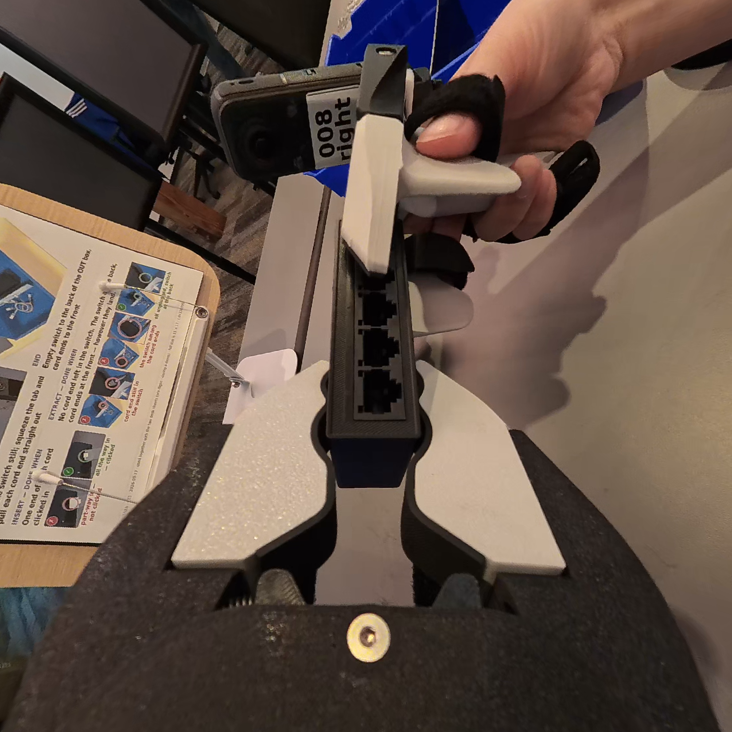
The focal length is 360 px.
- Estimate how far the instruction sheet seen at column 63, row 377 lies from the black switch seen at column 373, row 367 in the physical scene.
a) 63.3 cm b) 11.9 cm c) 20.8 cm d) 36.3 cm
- d) 36.3 cm
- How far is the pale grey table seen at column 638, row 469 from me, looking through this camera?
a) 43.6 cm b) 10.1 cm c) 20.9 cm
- c) 20.9 cm
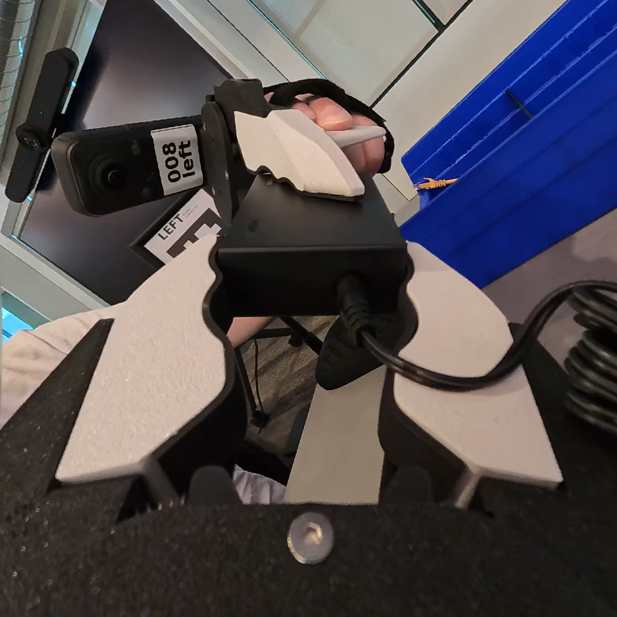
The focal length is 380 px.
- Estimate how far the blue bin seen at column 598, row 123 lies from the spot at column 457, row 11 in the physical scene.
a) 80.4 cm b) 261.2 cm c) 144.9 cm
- b) 261.2 cm
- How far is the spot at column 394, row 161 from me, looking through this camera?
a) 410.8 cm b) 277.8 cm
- b) 277.8 cm
